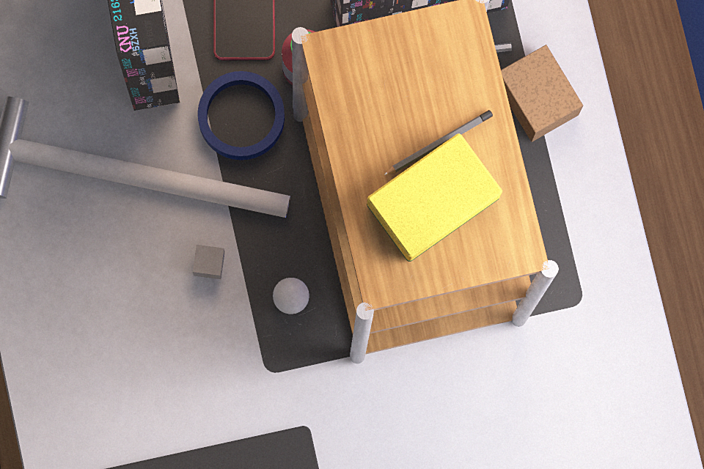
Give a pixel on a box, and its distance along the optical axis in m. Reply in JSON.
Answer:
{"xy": [540, 93], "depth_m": 2.962}

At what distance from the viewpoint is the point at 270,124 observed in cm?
300.7

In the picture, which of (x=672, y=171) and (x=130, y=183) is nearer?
(x=130, y=183)

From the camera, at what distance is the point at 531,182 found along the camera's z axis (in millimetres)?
3002

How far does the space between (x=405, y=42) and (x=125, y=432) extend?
1.950 ft

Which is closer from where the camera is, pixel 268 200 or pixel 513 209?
pixel 513 209

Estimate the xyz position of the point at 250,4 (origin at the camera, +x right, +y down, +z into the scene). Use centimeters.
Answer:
(-11.4, -25.7, 302.0)

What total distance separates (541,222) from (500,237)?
39.5 cm

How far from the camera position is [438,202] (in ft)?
8.448

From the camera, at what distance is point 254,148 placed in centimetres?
297.8

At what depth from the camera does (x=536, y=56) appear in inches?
116.87

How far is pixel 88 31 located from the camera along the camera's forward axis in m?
3.021

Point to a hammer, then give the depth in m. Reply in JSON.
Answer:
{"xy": [121, 169], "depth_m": 2.970}

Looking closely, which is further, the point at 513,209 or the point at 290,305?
the point at 290,305

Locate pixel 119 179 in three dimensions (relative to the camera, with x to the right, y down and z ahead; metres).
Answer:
(-0.257, -0.060, 2.974)

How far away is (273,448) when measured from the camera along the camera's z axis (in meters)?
2.938

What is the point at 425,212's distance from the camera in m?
2.573

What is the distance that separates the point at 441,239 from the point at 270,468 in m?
0.449

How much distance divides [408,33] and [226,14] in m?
0.432
